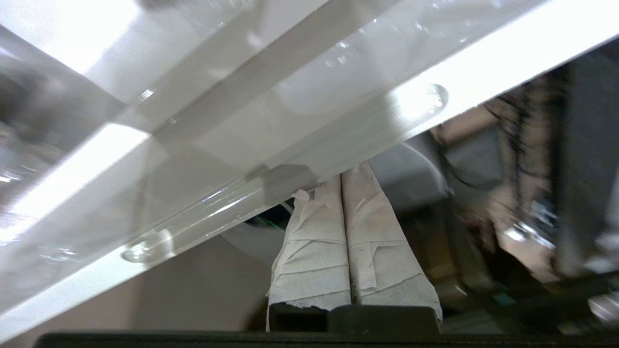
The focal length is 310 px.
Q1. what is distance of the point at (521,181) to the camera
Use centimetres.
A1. 109.2 centimetres

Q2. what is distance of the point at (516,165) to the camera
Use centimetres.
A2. 103.5 centimetres

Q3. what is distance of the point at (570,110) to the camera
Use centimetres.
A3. 77.0 centimetres

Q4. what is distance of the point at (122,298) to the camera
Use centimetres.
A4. 83.6 centimetres

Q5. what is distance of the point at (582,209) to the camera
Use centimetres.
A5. 91.0 centimetres

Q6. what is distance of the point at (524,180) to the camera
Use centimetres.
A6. 108.8 centimetres

